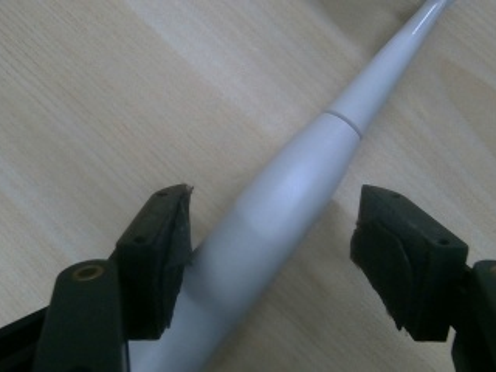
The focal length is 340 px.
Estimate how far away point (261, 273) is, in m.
0.107
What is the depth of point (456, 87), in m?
0.127
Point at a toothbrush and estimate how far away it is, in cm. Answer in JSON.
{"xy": [244, 251], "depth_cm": 10.6}
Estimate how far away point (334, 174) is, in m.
0.114
